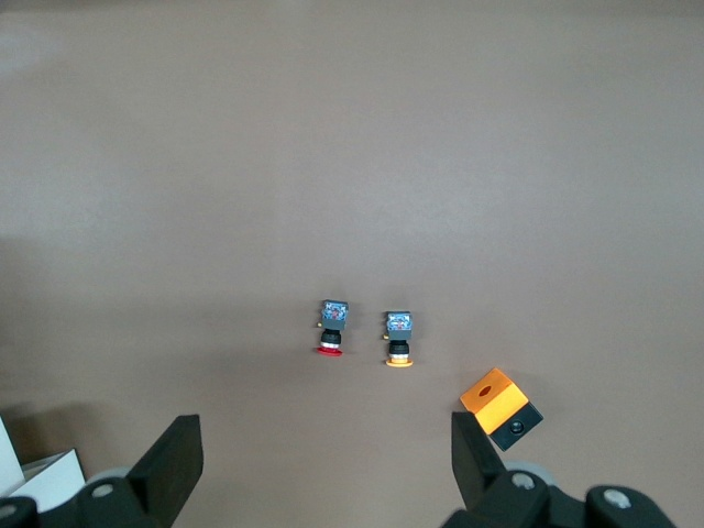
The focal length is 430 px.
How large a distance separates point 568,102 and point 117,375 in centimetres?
77.4

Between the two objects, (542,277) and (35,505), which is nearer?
(35,505)

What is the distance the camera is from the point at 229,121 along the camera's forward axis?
612 mm

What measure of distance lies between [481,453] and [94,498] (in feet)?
0.33

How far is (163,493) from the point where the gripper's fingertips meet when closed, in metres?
0.06

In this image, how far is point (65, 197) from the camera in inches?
24.46

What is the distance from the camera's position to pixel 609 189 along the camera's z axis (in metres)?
0.61

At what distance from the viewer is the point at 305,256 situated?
622 mm

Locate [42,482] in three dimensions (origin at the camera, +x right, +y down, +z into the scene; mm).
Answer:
(-421, 292, 569)

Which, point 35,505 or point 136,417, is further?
point 136,417

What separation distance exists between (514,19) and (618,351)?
1.657ft

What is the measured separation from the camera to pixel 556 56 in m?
0.60

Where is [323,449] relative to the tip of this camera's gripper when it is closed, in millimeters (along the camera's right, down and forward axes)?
(-35, 216, 473)

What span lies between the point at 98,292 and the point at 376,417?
45.4cm

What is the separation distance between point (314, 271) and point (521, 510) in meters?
0.54

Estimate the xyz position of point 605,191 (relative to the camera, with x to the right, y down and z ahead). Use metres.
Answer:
(0.363, -0.107, 0.611)

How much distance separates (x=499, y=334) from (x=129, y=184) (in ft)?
1.93

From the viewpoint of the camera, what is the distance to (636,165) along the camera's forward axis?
60.9 cm

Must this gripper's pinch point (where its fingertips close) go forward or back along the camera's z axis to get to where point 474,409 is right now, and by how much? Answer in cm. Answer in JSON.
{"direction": "forward", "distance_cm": 40.6}

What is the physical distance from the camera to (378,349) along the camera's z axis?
2.060 feet

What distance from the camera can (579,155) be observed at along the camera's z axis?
609mm

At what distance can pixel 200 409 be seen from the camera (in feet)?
2.08

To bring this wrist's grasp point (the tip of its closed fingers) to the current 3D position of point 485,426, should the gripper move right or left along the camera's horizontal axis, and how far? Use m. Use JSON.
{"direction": "right", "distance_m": 0.182}

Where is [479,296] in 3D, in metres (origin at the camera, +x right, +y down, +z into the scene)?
(0.182, 0.045, 0.622)
